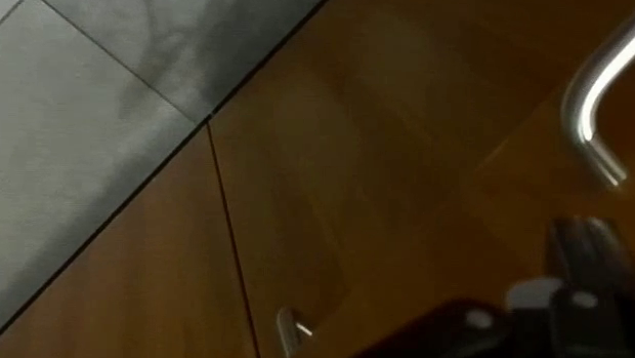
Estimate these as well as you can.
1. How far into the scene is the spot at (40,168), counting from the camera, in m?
Around 0.991 meters.
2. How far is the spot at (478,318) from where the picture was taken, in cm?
Depth: 11.5 centimeters.
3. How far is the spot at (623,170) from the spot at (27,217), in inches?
Around 36.1 inches.
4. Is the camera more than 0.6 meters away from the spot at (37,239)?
yes
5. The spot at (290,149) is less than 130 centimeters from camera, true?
yes
